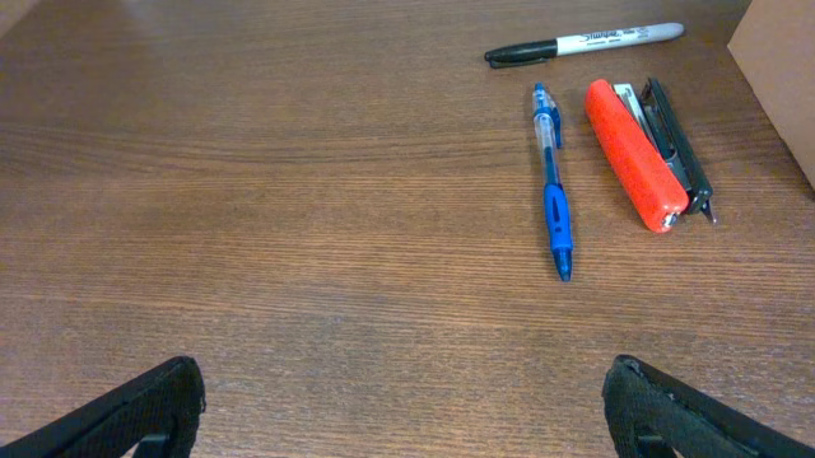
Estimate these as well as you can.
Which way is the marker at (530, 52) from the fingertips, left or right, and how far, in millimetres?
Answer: 87 millimetres right to line up with the marker at (530, 52).
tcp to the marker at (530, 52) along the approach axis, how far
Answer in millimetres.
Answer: 251 millimetres forward.
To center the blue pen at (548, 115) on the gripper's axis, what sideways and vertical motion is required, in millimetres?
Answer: In the gripper frame, pointing the fingers straight at the blue pen at (548, 115) calls for a shift of 88 millimetres right and 23 millimetres up.
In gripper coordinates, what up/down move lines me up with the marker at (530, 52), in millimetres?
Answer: In the gripper frame, the vertical correction needed to align with the marker at (530, 52) is 56 millimetres up.
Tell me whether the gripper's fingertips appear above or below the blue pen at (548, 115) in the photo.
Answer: In the photo, the gripper's fingertips are below the blue pen at (548, 115).
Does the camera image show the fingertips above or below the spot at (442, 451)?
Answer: The fingertips appear above the spot at (442, 451) in the camera image.
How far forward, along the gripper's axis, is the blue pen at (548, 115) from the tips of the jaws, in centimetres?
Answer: Estimated 19 centimetres.
